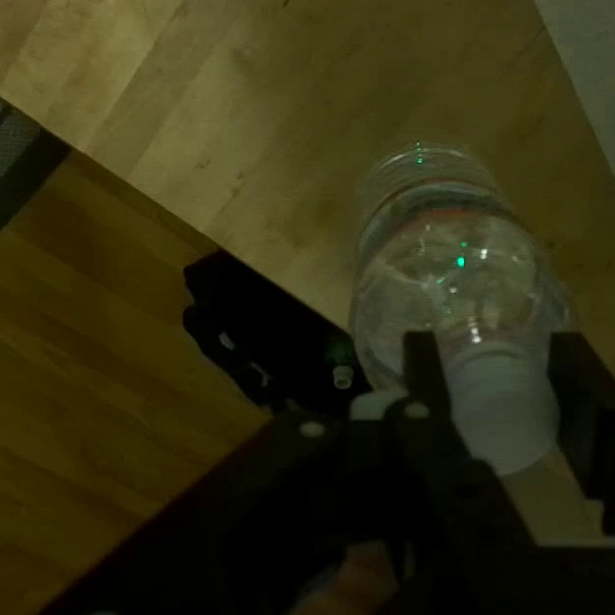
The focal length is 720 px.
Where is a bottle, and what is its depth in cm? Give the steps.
Pixel: (456, 280)
Opposite edges: (352, 301), (569, 317)
Size in the image = √((569 - 352)² + (317 - 301)²) = 218 px
Real size ≈ 6.1 cm
Distance = focal length · real size / size in the image = 720 · 6.1 / 218 = 20.1 cm
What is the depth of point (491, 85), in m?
0.352
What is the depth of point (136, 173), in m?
0.363
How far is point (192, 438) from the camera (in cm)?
153.2
